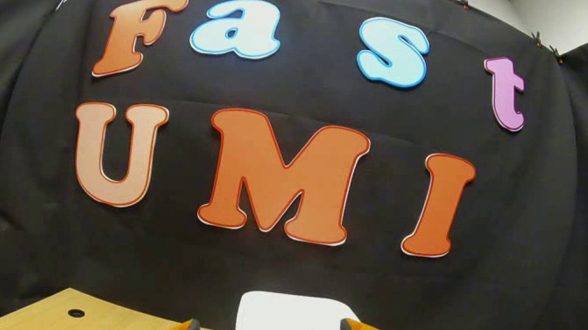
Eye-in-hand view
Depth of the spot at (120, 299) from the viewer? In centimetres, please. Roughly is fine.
62 centimeters
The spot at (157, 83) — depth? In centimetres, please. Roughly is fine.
62 centimeters
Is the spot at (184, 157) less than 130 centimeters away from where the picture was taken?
yes
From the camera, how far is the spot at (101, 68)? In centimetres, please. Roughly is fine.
62 centimeters
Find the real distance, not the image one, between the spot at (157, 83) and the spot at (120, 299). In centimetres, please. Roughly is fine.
71 centimeters
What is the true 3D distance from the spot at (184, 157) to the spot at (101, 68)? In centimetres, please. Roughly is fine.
42 centimeters
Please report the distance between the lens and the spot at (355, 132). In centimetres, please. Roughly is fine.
62 centimeters
